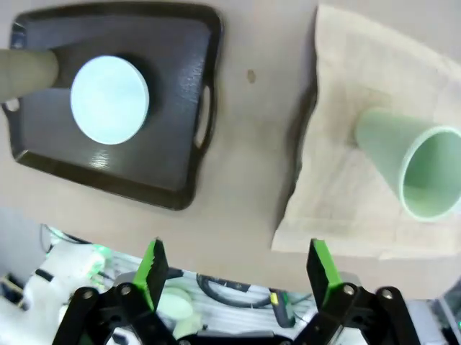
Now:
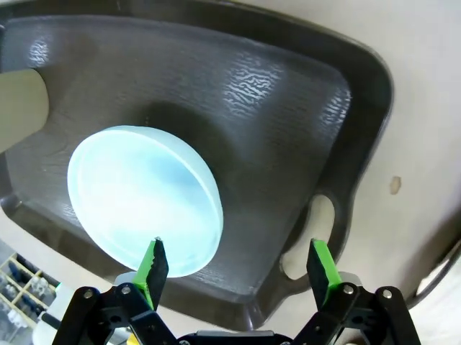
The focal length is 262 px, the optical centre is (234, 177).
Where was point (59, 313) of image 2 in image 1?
[48, 269]
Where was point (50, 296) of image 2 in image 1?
hidden
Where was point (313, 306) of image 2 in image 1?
[230, 186]
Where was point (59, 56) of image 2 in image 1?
[66, 40]
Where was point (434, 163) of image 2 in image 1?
[273, 59]
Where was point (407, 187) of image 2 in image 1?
[260, 77]
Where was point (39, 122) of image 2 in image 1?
[51, 79]
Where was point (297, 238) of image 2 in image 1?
[199, 120]
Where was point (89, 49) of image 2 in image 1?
[84, 34]
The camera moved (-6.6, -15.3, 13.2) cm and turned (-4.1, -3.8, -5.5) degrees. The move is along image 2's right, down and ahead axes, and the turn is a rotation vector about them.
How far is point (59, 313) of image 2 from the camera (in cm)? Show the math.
Same point in image 1: (48, 269)
Lens distortion: too large to triangulate
Depth ≈ 43.2 cm
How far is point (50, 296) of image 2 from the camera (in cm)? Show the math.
Same point in image 1: hidden, so can't triangulate
Depth ≈ 217.7 cm
